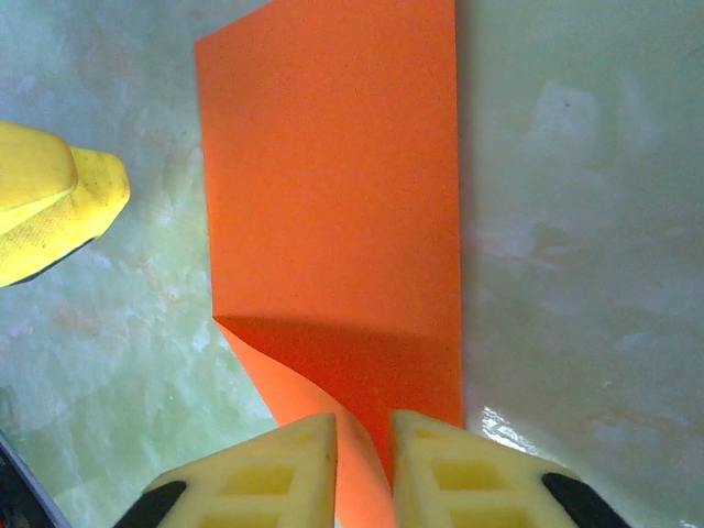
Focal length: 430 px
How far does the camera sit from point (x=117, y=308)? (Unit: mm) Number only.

210

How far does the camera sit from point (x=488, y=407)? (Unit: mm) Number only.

105

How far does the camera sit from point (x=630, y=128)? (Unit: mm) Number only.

82

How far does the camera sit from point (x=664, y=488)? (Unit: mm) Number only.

85

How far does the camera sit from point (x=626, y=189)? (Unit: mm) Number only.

84

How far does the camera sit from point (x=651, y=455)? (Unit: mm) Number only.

86

